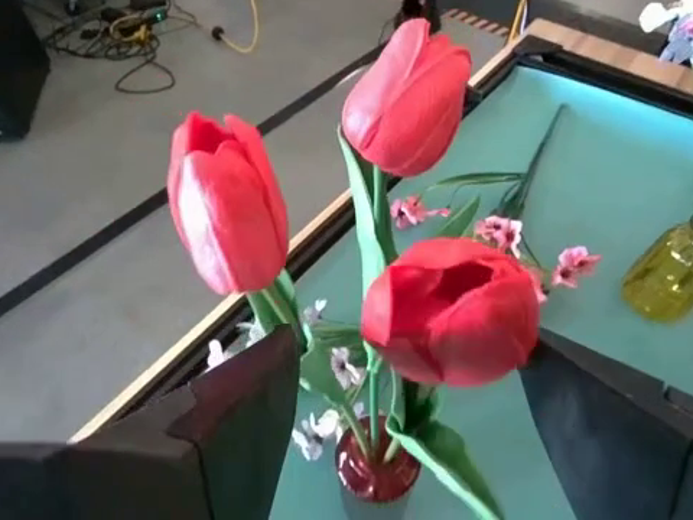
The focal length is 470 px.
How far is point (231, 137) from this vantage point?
4.61 inches

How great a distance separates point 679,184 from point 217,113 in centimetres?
193.6

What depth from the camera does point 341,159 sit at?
1.917 metres

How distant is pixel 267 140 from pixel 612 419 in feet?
6.659

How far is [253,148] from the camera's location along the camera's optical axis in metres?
0.117

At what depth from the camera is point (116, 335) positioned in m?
1.474

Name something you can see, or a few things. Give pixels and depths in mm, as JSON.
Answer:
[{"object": "red tulips", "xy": [406, 123], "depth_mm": 141}]

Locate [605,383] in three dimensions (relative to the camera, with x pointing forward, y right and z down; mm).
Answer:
(73, 42, 20)

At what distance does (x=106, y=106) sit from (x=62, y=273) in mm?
949

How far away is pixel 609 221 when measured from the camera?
523 mm

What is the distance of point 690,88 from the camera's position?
26.03 inches

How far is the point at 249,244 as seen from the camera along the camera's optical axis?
116 millimetres

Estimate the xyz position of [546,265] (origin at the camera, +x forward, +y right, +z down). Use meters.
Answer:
(0.491, 0.215, 0.005)

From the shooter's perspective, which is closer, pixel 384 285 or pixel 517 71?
pixel 384 285

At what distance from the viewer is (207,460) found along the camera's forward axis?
0.060m

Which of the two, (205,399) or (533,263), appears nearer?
(205,399)

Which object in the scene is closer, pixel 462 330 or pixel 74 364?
pixel 462 330

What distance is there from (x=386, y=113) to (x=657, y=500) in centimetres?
11.6
